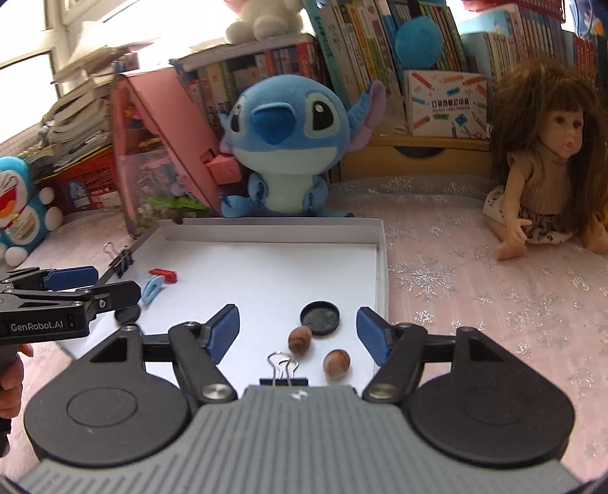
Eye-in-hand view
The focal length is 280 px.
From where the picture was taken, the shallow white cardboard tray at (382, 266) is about 24.9cm away.
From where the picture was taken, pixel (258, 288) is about 27.5cm away.
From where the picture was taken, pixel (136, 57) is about 33.2cm away.
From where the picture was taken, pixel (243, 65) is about 37.0cm away.
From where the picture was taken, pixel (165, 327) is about 24.3cm away.
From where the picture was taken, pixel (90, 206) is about 50.1cm away.
